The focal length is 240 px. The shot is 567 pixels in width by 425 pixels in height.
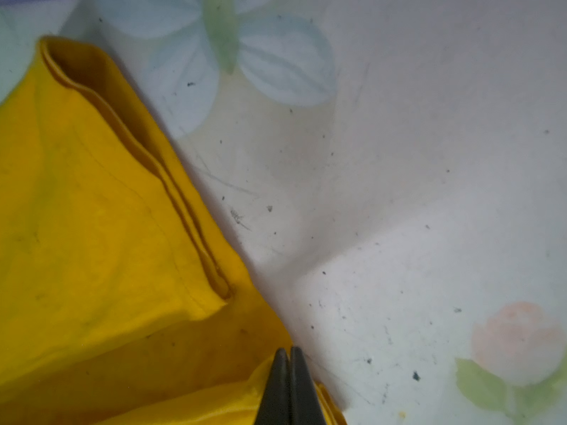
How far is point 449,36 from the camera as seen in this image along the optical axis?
0.090 m

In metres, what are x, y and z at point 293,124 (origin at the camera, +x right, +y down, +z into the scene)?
(0.004, -0.035, 0.104)

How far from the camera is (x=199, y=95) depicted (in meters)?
0.107

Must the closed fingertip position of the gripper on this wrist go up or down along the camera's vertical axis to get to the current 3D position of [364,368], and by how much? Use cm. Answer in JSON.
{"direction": "down", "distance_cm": 2.5}

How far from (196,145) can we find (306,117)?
0.051 metres

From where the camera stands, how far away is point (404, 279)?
0.112 metres

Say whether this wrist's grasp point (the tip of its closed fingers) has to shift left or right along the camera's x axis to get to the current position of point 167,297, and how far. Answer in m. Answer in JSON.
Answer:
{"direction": "left", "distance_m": 0.062}

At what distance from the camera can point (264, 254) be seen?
0.119 m

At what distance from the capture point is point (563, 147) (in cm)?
9.2

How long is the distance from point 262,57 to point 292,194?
5.4cm

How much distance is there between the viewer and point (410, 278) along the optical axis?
0.111 meters

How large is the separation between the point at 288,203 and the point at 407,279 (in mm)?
66

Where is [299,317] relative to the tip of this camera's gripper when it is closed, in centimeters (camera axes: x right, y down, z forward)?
(0.8, -0.2, 3.2)

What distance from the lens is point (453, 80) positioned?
9.2 cm

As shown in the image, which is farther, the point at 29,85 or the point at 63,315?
the point at 63,315

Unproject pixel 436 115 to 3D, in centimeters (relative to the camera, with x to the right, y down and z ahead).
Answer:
(6.1, -3.6, 9.6)

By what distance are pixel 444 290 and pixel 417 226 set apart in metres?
0.033

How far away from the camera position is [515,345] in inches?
4.36

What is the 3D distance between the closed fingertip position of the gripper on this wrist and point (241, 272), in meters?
0.045

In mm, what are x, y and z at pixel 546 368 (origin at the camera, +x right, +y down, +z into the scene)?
(131, 72, 111)

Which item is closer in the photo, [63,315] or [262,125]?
[262,125]

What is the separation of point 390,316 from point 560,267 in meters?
0.075

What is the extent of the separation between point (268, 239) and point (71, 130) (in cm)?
9.1

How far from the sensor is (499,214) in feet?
0.327

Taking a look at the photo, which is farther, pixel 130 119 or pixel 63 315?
pixel 63 315
